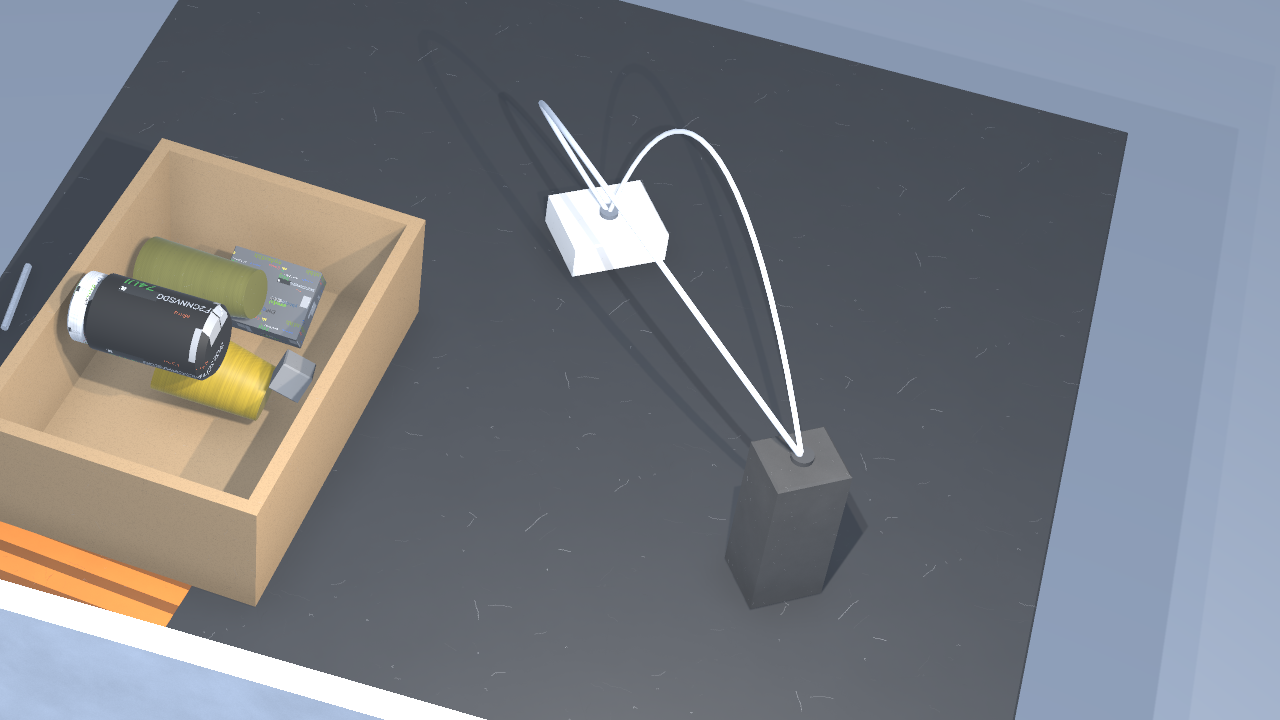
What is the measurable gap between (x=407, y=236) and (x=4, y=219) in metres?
1.18

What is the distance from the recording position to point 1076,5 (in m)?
3.89

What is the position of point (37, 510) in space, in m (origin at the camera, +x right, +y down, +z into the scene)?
(-0.508, 0.127, 2.151)

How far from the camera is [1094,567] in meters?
3.12

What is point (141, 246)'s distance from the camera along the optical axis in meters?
2.35

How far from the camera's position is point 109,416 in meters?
2.27

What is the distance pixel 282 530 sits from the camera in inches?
85.00

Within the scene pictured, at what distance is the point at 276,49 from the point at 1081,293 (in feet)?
2.83

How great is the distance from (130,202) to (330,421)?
28.5 centimetres

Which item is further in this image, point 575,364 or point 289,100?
point 289,100

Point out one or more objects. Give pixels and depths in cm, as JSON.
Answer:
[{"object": "cup", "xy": [202, 276], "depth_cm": 230.3}, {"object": "block", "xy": [292, 376], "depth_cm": 221.8}]

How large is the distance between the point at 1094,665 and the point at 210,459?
1227mm

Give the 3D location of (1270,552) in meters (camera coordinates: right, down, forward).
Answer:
(0.785, 0.240, 3.174)

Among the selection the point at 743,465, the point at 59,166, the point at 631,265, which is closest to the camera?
the point at 743,465

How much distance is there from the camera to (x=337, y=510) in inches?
87.86

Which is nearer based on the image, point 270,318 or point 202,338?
point 202,338

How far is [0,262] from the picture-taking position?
325.7 centimetres

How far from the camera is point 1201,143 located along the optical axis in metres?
3.70
